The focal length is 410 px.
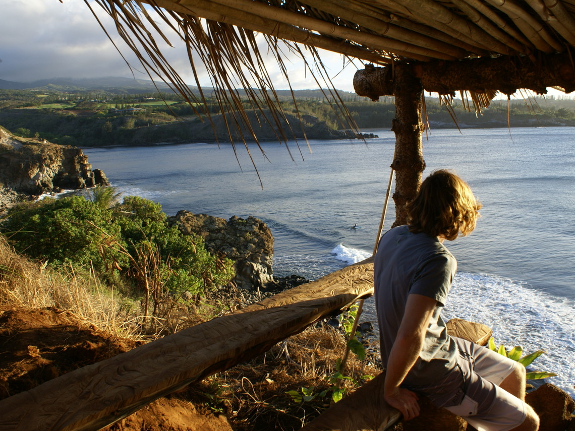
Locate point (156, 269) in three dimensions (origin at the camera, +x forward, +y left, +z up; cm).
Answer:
(328, 103, -43)

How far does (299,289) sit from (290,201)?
17.2 metres

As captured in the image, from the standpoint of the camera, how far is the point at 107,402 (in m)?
1.30

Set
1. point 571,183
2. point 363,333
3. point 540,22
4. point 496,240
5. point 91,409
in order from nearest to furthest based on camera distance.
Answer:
point 91,409 → point 540,22 → point 363,333 → point 496,240 → point 571,183

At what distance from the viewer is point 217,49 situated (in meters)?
1.58

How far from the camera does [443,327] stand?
1835 millimetres

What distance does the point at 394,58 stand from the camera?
2.62m

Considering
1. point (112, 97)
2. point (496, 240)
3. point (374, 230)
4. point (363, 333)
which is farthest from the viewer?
point (112, 97)

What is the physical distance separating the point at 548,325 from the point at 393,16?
23.9 feet

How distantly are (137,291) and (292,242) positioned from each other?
7.74 metres

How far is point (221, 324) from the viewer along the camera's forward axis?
74.2 inches

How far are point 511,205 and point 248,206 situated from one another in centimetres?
1104

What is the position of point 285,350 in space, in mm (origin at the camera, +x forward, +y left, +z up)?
(3323, 13, -1089)

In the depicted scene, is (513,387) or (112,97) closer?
(513,387)

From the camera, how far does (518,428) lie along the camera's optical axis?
1.87 m

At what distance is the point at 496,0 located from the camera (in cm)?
151

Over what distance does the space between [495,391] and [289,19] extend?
5.97 feet

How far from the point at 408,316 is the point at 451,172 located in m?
0.79

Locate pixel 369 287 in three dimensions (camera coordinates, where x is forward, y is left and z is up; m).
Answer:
(2.58, -0.51, -0.45)

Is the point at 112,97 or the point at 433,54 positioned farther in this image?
the point at 112,97

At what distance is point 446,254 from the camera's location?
1.62 meters

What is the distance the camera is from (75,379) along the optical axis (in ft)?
4.63
